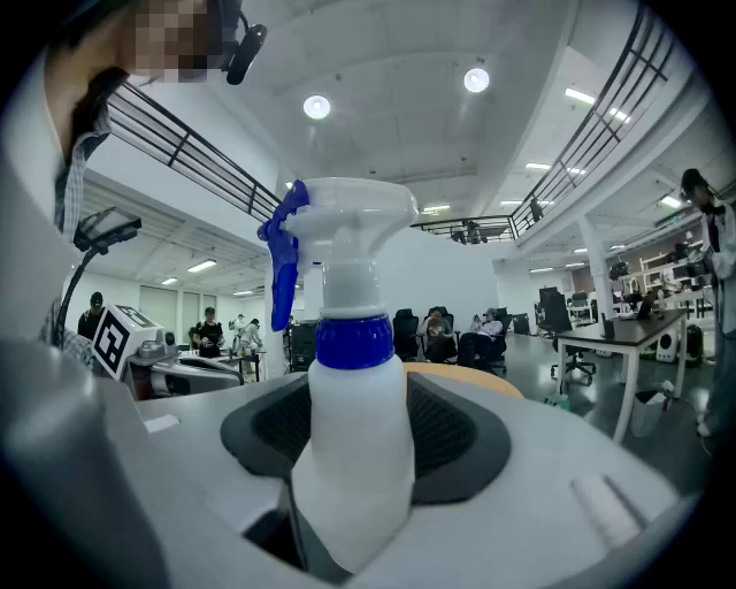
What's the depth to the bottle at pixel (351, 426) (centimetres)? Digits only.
7.1
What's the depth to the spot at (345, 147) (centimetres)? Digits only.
338.6
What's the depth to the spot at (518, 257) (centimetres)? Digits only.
319.9
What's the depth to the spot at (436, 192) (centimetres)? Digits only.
486.7
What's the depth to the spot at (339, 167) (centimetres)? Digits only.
397.9
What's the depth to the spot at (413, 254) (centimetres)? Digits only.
284.6
